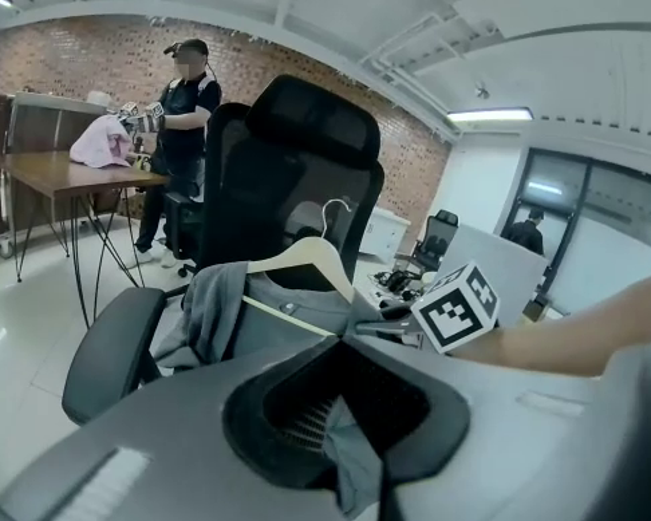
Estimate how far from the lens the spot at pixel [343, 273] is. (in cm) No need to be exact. 32 cm.
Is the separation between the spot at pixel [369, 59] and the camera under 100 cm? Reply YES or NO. NO.
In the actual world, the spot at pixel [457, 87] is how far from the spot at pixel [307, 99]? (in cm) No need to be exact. 304 cm.
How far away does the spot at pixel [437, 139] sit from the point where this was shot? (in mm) 2861 mm.
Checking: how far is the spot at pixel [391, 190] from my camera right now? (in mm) 3089 mm.
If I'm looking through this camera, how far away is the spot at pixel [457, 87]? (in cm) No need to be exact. 185 cm.
